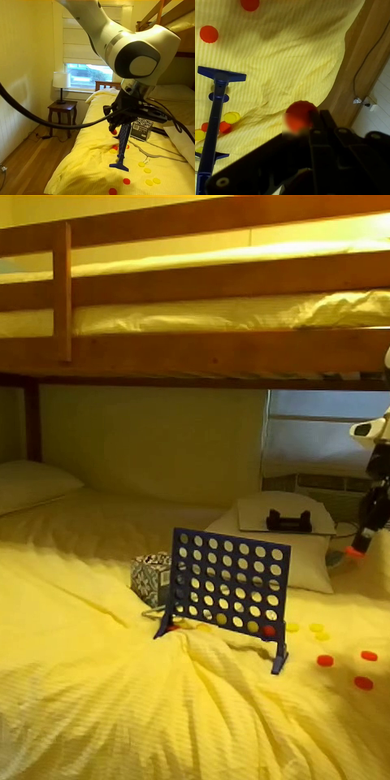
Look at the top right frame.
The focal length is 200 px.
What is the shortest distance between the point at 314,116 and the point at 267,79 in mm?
317

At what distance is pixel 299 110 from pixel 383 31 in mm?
1495

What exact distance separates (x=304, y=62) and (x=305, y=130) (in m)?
0.280

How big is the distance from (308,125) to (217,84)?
27.1cm

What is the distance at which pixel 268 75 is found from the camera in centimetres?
45.2

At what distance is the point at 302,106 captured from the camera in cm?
17.0

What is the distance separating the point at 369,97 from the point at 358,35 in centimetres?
60.9

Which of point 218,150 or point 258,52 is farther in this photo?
point 218,150

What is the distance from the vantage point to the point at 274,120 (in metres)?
0.483

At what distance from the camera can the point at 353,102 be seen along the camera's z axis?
5.895ft

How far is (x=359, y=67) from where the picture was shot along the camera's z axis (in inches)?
61.80

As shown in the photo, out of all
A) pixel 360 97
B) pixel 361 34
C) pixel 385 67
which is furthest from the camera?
pixel 360 97

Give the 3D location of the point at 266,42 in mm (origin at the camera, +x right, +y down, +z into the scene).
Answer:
(-52, -110, 396)

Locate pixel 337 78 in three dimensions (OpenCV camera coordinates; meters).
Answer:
(0.352, -0.146, 1.581)

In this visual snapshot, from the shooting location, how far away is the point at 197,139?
511 mm

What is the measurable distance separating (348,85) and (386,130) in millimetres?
462

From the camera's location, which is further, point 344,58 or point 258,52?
point 344,58

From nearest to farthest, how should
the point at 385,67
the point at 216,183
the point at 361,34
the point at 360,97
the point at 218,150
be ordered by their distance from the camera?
1. the point at 216,183
2. the point at 218,150
3. the point at 361,34
4. the point at 385,67
5. the point at 360,97

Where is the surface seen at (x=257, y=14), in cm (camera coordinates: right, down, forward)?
(-6.4, -15.1, 35.8)

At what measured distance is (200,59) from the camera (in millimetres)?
382

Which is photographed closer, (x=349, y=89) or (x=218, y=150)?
(x=218, y=150)

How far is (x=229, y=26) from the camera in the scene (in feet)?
1.178

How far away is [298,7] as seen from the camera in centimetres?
37.4
